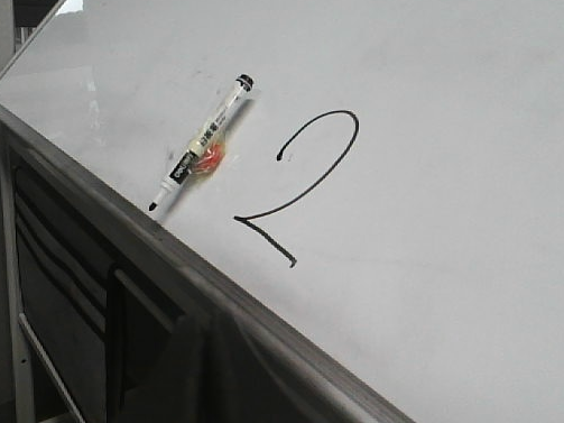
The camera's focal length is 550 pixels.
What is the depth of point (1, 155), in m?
0.983
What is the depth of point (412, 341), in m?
0.283
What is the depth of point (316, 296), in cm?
33.1
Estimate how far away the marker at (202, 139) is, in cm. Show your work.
Actual size ≈ 13.6 cm
Edge pixels: (151, 210), (248, 77)
Size in the image = √((248 - 151)² + (210 - 77)²) = 165 px
Depth = focal length · actual size / size in the image = 550 · 13.6 / 165 = 45.3 cm
